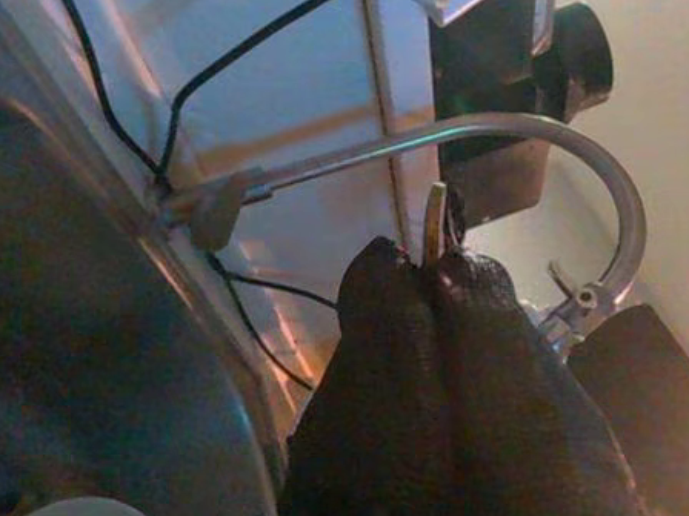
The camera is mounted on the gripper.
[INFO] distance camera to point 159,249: 46 centimetres
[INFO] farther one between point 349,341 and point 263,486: point 263,486
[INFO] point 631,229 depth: 42 centimetres
